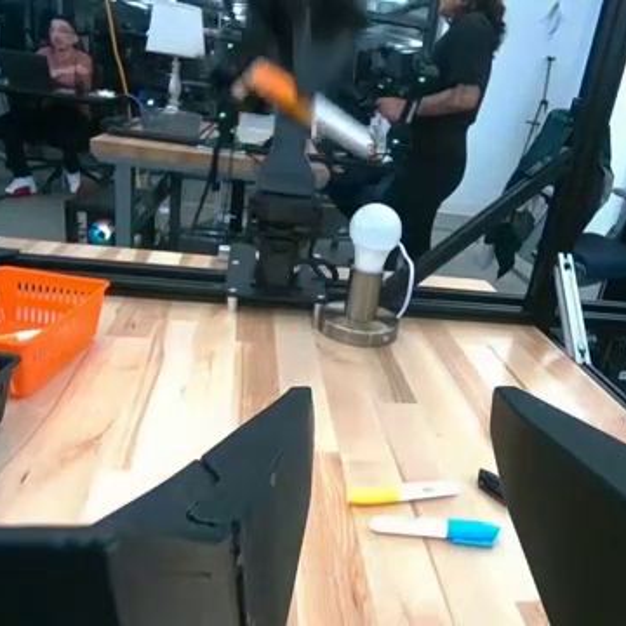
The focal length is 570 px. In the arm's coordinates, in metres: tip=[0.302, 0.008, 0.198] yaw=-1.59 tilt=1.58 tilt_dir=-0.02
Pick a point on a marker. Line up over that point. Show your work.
Marker: pixel (470, 532)
Where the gripper would land: below the picture
Offset right in the picture ≈ 0.081 m
Offset up in the picture ≈ 0.209 m
Picture right, in the arm's axes = (cos(yaw), sin(yaw)) = (cos(-1.59), sin(-1.59)) = (-0.019, -1.000)
Picture up, in the arm's axes = (-sin(yaw), cos(yaw)) = (1.000, -0.019)
Move = offset right × picture right + offset up × picture up = 0.081 × (-0.019, -1.000) + 0.209 × (1.000, -0.019) = (0.207, -0.085) m
Target = tip + move = (0.302, 0.008) + (0.207, -0.085) = (0.509, -0.077) m
Length of the move = √(0.207² + (-0.085)²) = 0.224 m
Lined up before moving (within 0.02 m)? 0.224 ≥ 0.02, so no
